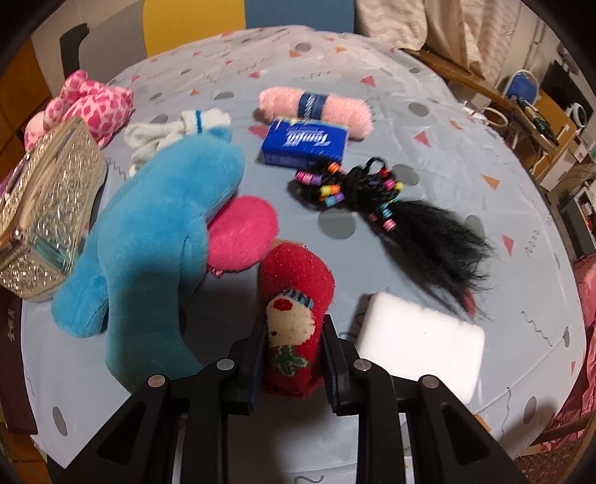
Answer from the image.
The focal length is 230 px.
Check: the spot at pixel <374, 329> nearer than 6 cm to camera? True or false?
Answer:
False.
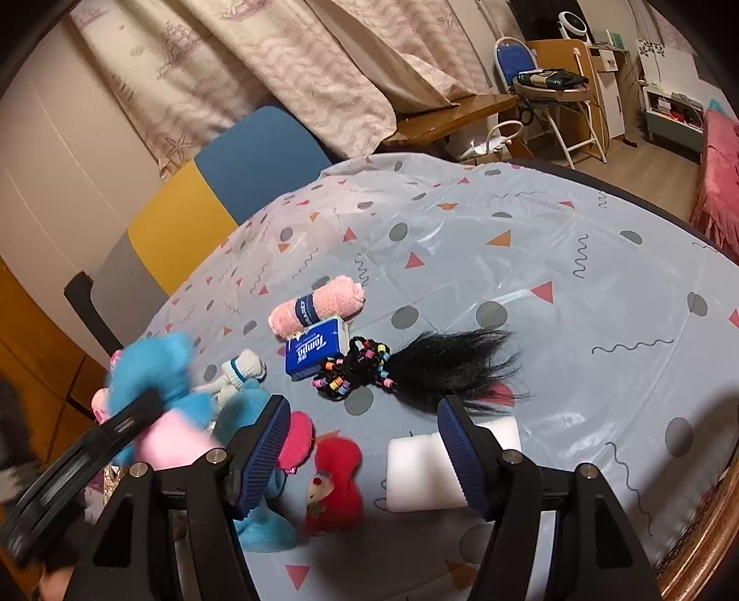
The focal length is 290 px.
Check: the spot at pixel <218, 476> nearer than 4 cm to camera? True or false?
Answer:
False.
